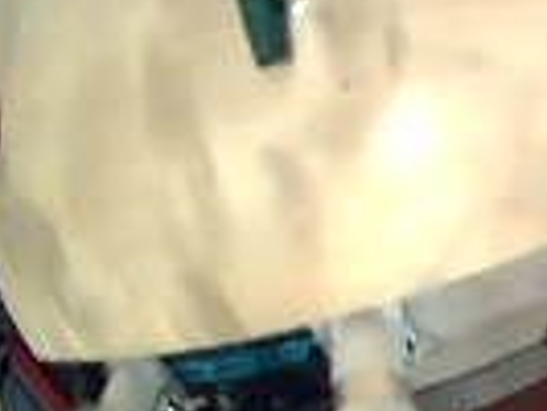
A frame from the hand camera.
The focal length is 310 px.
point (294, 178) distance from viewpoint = 33.7cm
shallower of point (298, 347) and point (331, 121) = Point (331, 121)
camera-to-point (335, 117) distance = 30.3cm
